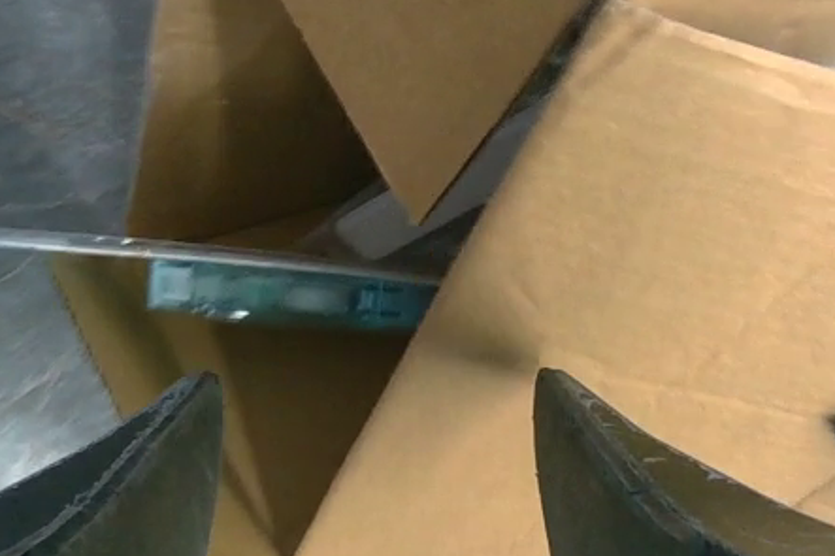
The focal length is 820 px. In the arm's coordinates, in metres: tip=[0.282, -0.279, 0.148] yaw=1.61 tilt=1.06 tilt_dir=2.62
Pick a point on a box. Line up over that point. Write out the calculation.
Box: pixel (781, 244)
Going straight down, the gripper lands at: (88, 340)
Gap right in the image ≈ 0.031 m
Gap up in the image ≈ 0.026 m
Image right, in the arm's axes = (cos(yaw), sin(yaw)) = (cos(1.61), sin(1.61)) = (-0.039, 0.999)
Image up, in the arm's axes = (-sin(yaw), cos(yaw)) = (-0.999, -0.039)
Move = gap right · image right + gap up · image up = 0.031 · (-0.039, 0.999) + 0.026 · (-0.999, -0.039) = (-0.027, 0.030) m
New position = tip + move = (0.282, -0.279) + (-0.027, 0.030) = (0.255, -0.249) m
Length of the move = √((-0.027)² + 0.030²) = 0.040 m
Lined up already (within 0.02 m)? 0.040 ≥ 0.02, so no
